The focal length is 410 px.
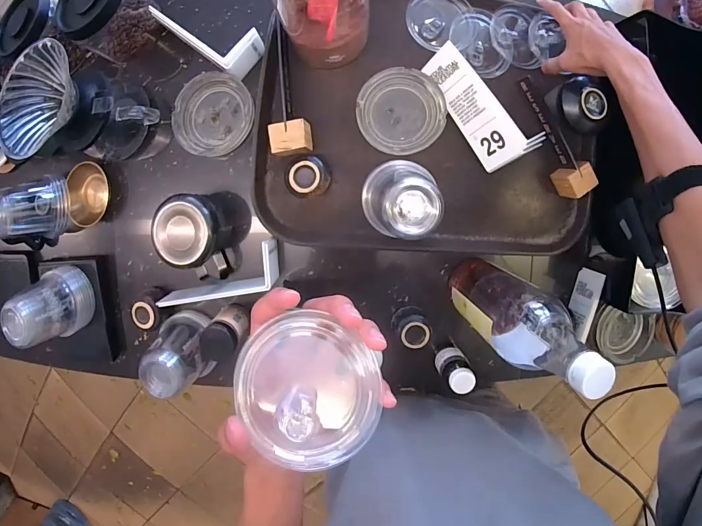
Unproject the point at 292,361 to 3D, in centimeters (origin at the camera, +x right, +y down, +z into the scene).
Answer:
(-4.4, 7.1, 29.0)

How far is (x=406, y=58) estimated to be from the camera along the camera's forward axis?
18.10 inches

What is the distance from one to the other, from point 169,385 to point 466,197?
0.439 meters

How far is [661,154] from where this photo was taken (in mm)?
264

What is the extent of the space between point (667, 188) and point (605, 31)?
0.232m

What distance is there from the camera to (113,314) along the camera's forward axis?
1.745ft

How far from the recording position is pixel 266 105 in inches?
18.86

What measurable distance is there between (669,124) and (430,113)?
0.933 ft

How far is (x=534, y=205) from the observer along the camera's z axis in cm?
51.6

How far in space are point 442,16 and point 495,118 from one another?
0.167 meters

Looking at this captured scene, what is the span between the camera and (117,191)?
0.504 meters

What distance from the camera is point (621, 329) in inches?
22.26

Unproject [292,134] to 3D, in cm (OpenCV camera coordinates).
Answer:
(-7.0, -14.2, 44.0)

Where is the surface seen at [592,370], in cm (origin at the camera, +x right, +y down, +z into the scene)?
(16.4, 7.6, 23.8)

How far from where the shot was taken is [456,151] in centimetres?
49.3

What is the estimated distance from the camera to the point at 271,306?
0.244m

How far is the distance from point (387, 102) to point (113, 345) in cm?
52.8

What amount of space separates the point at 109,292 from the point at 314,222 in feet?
1.089
